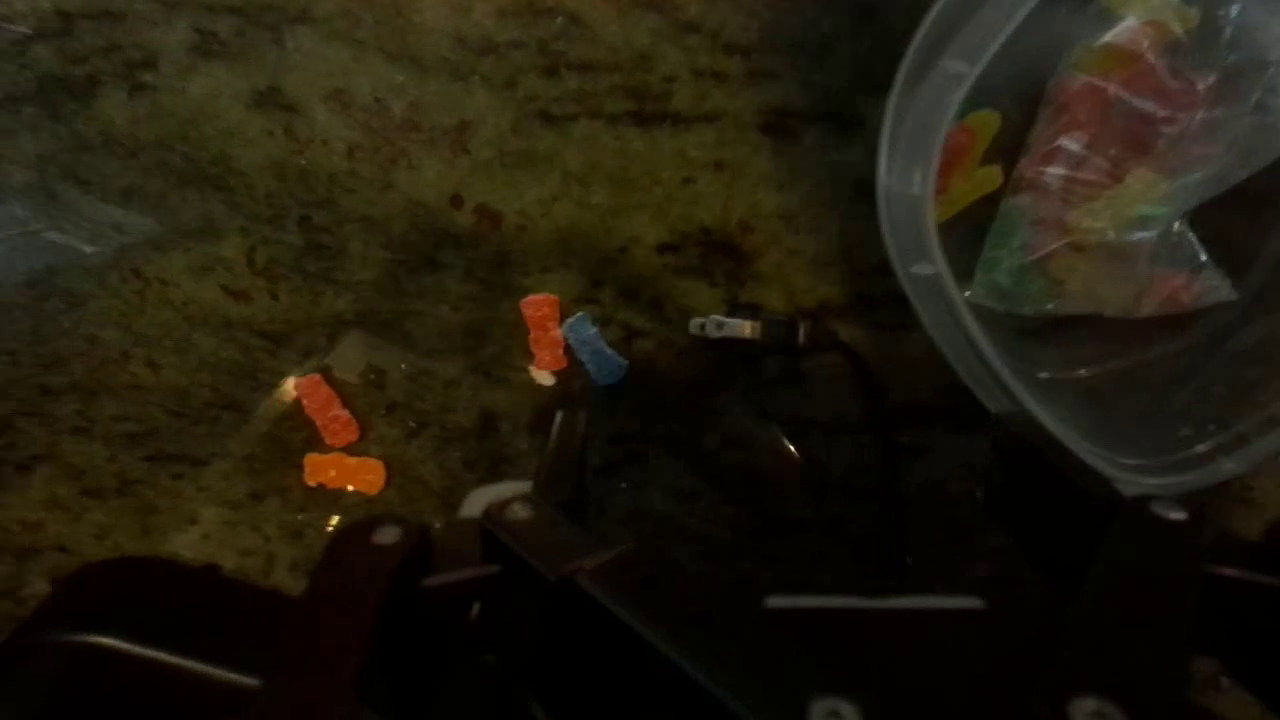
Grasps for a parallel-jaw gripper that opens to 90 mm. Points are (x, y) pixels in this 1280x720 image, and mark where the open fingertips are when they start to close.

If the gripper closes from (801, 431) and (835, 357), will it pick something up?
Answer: No

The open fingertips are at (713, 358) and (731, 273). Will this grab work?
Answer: Yes

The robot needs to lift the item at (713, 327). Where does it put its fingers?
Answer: [[719, 353], [746, 283]]

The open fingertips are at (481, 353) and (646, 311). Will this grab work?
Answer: Yes

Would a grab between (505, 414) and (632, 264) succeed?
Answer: No

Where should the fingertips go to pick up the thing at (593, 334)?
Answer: [[495, 266], [632, 409]]

